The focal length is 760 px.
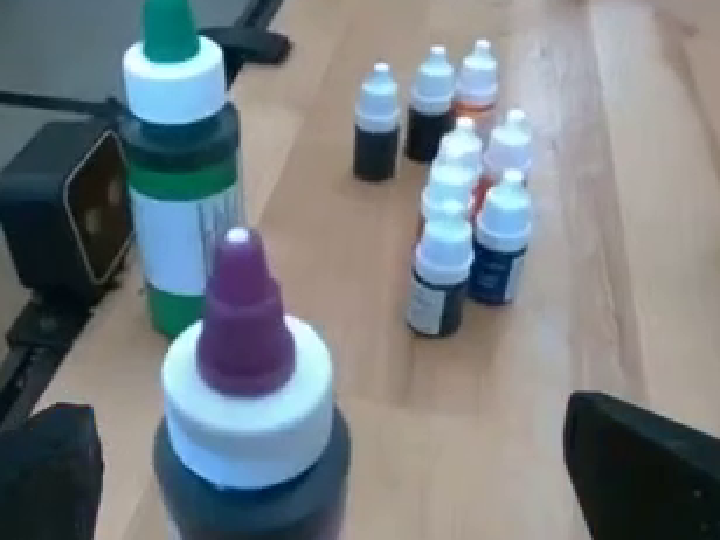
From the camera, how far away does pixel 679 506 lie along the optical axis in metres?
0.087

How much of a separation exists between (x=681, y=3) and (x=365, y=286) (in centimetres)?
32.9

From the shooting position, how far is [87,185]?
0.242 meters

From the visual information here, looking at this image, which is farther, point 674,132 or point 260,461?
point 674,132

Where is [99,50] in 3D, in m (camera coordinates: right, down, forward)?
(-0.767, -0.645, 2.178)

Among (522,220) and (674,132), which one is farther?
(674,132)

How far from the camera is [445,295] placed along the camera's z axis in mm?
249

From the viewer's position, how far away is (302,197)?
0.317m

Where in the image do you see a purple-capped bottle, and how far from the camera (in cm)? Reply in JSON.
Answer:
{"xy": [251, 480], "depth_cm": 11.9}

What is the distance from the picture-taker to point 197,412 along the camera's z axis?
11.3 centimetres

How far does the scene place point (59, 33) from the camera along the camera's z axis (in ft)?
7.431

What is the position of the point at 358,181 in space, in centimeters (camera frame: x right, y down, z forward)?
(-0.2, -3.7, 32.8)

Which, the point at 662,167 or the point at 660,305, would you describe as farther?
the point at 662,167

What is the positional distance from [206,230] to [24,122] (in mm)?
1849

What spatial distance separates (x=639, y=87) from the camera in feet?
1.323

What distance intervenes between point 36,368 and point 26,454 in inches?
6.90

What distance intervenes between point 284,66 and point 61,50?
2.033 m

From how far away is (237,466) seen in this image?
11.7 centimetres

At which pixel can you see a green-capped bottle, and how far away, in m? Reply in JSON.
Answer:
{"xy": [181, 146], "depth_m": 0.205}
